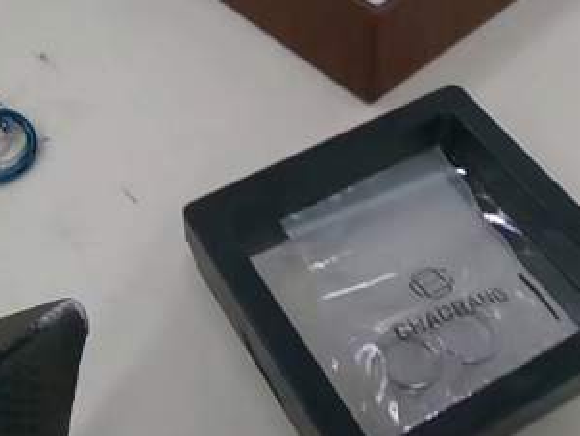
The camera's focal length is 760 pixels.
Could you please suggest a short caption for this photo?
Tray holding a clear plastic bag

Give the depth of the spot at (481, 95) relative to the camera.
around 20 cm

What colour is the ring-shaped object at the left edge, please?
Blue

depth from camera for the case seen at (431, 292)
around 15 cm

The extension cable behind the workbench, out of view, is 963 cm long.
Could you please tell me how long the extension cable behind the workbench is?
The extension cable is 963 cm long.

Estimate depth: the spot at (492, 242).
around 16 cm

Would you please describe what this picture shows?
A square tray with a printed clear plastic bag inside sits on a pale surface, near part of a brown box and a ring-shaped object at the left edge.

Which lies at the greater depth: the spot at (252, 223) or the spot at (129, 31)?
the spot at (129, 31)

